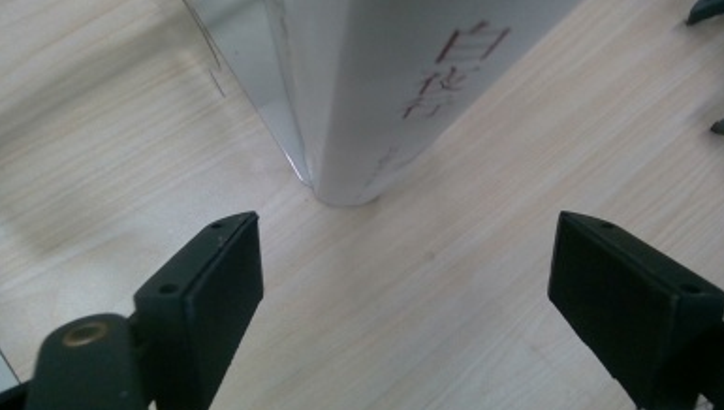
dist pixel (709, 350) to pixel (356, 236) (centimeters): 17.8
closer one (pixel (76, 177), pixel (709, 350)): pixel (709, 350)
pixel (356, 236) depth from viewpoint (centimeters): 23.3
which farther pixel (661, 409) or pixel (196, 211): pixel (196, 211)
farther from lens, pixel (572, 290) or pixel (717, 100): pixel (717, 100)
